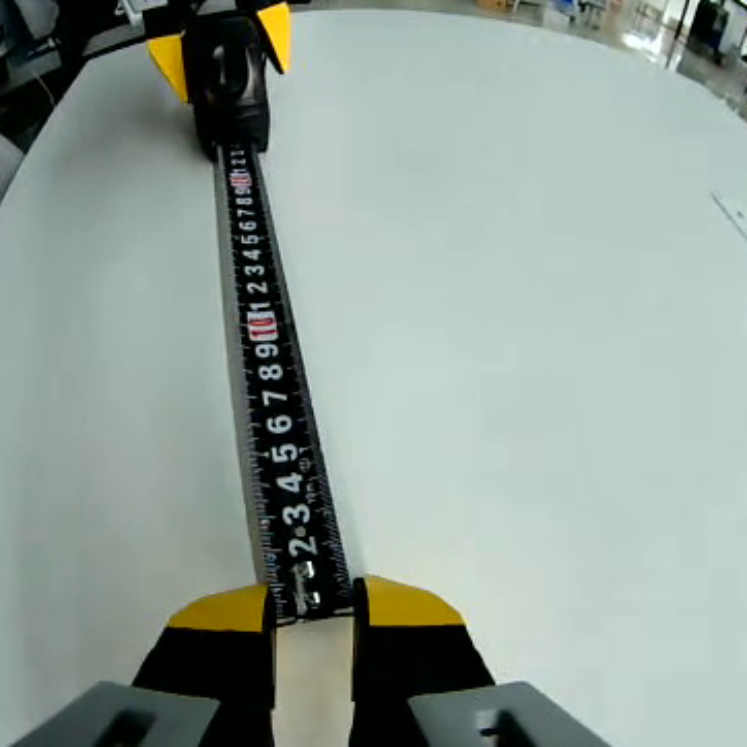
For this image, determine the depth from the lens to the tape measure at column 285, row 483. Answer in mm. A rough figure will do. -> 130 millimetres
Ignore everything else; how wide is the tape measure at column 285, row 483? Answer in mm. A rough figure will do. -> 24 millimetres
